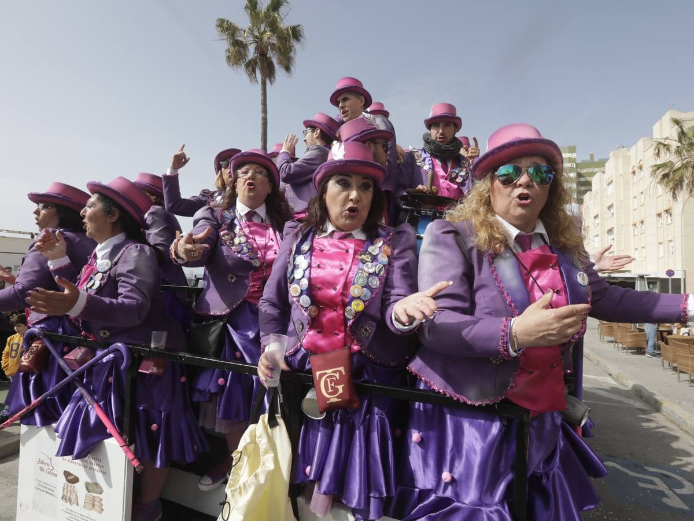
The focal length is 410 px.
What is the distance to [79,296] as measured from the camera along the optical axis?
236cm

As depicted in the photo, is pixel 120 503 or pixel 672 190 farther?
pixel 672 190

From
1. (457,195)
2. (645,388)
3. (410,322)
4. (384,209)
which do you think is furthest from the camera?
(645,388)

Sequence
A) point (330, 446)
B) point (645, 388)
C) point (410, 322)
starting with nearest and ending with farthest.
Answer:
point (410, 322), point (330, 446), point (645, 388)

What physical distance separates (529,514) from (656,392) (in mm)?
8414

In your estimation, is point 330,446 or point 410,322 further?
point 330,446

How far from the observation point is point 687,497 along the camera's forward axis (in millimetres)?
4080

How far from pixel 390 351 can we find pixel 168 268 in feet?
7.67

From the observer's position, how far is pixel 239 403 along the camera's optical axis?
2.71 metres

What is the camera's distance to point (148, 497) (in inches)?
107

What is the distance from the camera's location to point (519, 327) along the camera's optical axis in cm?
143

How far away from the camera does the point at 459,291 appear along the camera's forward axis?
1.70 meters

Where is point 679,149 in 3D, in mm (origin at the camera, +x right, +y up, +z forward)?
(18228, 6107, 22225)

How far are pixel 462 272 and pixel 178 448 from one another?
2.19 m

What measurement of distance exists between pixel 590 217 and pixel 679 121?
89.1 ft

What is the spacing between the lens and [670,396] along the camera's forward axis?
7767mm

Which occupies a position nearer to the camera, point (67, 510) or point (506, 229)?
point (506, 229)

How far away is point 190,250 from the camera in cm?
264

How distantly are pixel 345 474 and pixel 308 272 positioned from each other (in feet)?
3.19

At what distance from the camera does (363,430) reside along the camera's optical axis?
1.92 metres

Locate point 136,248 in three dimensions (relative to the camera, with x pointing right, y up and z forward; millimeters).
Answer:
(-1415, 80, 2829)

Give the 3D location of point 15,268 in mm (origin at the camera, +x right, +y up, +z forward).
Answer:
(-15830, -397, 20255)

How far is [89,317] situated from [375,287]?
167 cm
